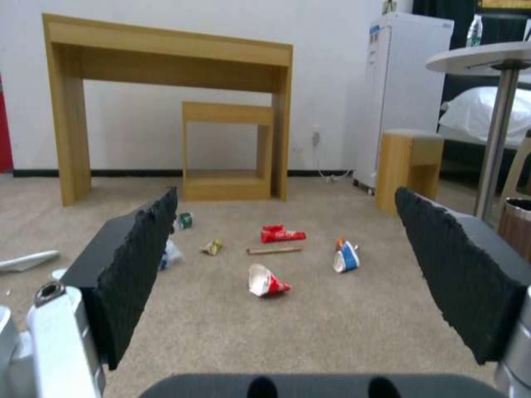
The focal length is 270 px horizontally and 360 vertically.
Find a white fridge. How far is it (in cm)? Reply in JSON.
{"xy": [402, 92], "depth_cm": 202.7}
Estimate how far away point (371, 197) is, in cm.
209.6
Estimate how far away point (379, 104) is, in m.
2.029
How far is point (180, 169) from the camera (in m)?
2.275
